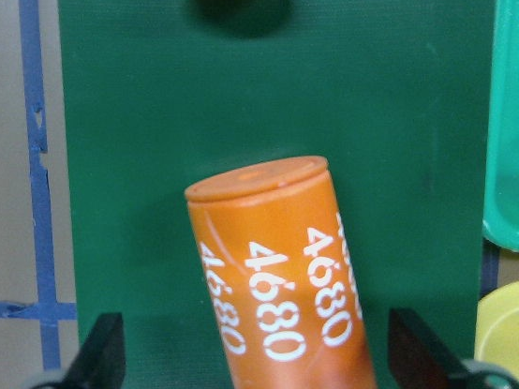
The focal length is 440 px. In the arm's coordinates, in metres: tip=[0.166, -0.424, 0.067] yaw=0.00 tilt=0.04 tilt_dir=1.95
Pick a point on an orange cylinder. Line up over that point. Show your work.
Orange cylinder: at (268, 229)
Going straight down, the gripper lands at: (253, 320)
Error right in the image ~ 0.003 m
Error up in the image ~ 0.043 m
Image right, in the arm's axes = (cos(yaw), sin(yaw)) = (cos(0.00), sin(0.00)) = (1.000, 0.000)
Image up, in the arm's axes = (-sin(yaw), cos(yaw)) = (0.000, 1.000)
Move = error right * image right + error up * image up = 0.003 * (1.000, 0.000) + 0.043 * (0.000, 1.000) = (0.003, 0.043) m
Target = tip + move = (0.166, -0.424) + (0.003, 0.043) = (0.169, -0.381) m
Distance to move = sqrt(0.003**2 + 0.043**2) = 0.043 m
Already lined up (within 0.02 m)? 0.043 >= 0.02, so no
